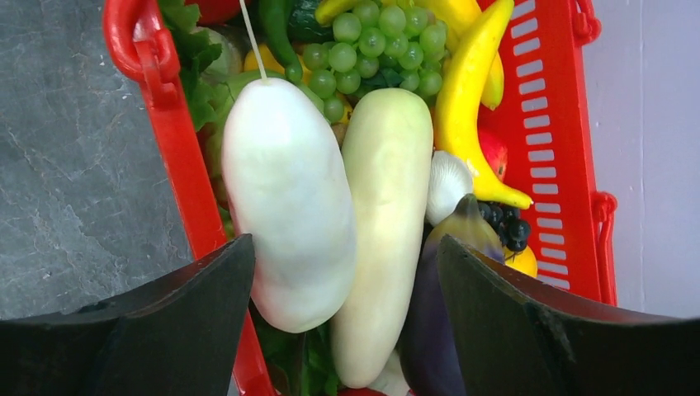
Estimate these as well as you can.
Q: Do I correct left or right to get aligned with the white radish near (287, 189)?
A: left
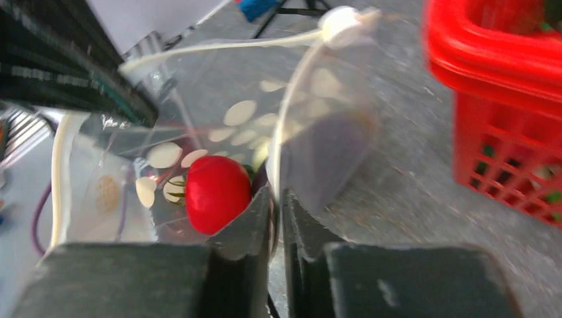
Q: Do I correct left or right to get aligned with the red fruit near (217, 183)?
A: left
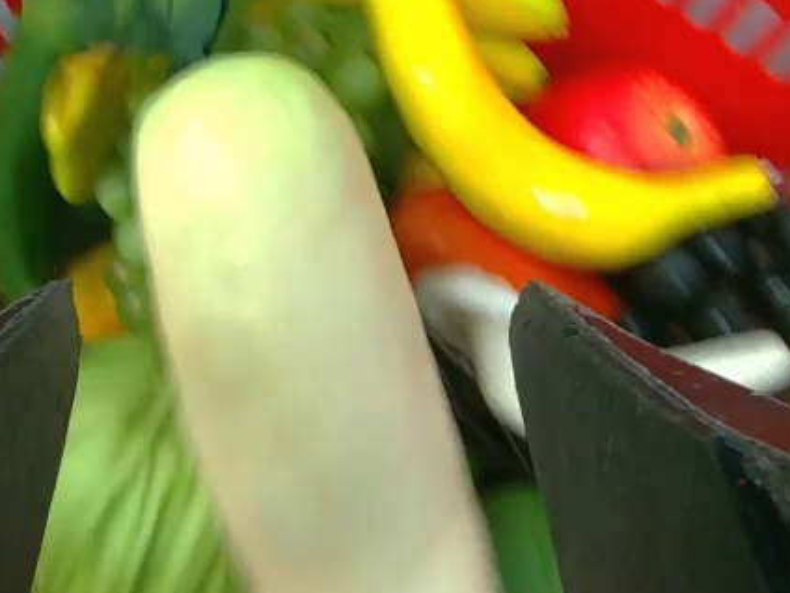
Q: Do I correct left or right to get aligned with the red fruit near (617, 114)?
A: right
